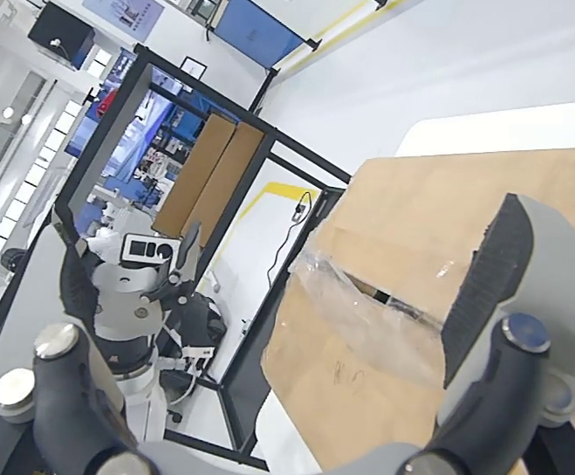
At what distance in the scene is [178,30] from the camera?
3768mm

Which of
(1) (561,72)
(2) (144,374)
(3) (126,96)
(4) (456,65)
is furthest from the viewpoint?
(4) (456,65)

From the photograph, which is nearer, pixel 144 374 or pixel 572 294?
pixel 572 294

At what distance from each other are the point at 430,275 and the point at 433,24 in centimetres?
225.6

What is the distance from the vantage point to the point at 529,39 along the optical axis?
4.664ft

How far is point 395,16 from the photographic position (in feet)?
8.445

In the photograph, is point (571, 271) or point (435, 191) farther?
point (435, 191)

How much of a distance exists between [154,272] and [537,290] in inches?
14.03

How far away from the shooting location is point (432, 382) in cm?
24.8

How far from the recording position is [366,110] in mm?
2323

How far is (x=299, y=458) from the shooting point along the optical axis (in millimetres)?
575

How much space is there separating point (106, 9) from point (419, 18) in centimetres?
270.0

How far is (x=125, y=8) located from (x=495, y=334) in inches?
164.73

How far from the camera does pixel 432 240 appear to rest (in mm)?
290

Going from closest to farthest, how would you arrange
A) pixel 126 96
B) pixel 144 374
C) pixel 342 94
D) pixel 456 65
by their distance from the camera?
pixel 144 374 < pixel 126 96 < pixel 456 65 < pixel 342 94

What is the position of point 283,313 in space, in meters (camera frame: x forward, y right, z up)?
(0.436, -0.010, -0.083)

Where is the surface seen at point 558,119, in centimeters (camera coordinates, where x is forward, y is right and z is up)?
(44.3, 29.6, 12.2)

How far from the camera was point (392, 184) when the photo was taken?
368 mm

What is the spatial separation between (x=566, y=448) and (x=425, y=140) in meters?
0.636

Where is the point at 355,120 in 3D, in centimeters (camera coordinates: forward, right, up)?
(239.9, 36.2, 63.1)

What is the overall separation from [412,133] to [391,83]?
65.93 inches

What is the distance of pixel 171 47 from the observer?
378.6 centimetres
